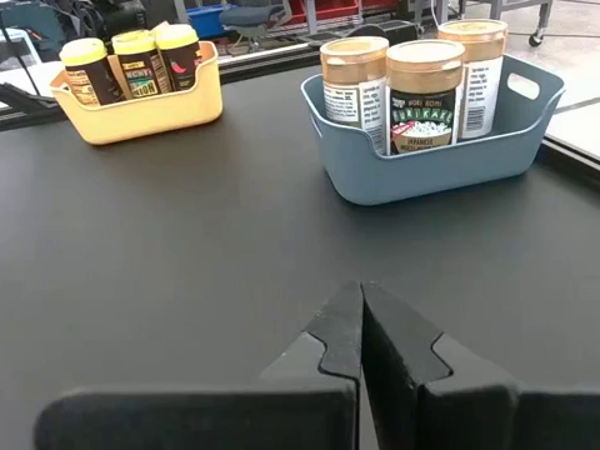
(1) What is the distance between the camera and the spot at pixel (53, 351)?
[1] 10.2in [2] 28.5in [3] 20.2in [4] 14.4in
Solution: 1
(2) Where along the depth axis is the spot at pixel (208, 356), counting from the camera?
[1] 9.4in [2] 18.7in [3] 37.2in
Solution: 1
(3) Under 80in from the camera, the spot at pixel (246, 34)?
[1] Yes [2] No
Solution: 2
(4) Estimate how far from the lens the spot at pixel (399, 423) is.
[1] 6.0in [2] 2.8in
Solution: 2
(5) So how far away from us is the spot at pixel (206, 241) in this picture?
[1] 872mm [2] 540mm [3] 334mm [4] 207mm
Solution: 3
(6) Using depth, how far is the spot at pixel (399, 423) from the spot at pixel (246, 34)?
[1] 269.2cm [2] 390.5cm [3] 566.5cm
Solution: 2
